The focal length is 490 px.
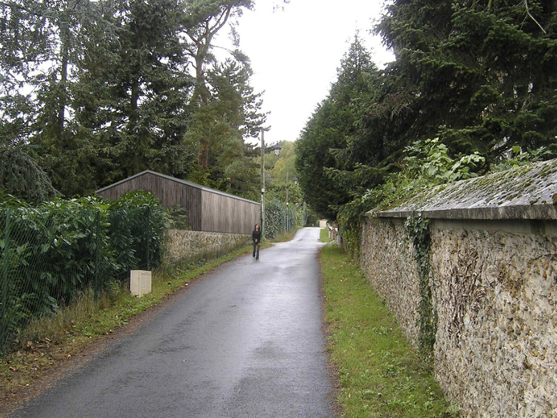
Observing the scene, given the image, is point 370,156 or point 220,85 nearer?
point 370,156

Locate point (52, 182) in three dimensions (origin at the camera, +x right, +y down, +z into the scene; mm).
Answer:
(-11304, -1333, 24890)

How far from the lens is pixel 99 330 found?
28.8 feet

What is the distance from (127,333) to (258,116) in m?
45.0

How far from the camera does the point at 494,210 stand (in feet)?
10.6

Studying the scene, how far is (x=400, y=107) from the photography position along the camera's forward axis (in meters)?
13.3

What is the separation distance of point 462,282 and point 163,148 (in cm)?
2761

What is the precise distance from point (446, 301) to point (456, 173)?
379 cm

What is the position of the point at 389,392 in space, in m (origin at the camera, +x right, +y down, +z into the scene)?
(1.22, 2.01, 5.42)

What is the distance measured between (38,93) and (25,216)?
17.3m

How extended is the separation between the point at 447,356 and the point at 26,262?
621cm

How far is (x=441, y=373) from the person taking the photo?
5245 mm

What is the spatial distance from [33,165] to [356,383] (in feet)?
33.9

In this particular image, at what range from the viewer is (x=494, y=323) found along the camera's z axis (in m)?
3.54

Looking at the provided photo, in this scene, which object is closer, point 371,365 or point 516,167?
point 516,167

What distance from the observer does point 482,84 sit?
12.1m

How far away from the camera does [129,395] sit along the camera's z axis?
225 inches

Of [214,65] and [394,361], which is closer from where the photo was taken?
[394,361]

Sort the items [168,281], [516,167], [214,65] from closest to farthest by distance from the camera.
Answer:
[516,167] < [168,281] < [214,65]

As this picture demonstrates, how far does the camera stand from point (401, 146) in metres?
14.5

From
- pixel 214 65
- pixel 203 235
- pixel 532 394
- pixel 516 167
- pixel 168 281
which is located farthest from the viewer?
pixel 214 65

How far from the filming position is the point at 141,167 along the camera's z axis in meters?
30.5

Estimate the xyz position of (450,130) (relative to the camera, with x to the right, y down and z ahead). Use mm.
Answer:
(3742, -1706, 10691)
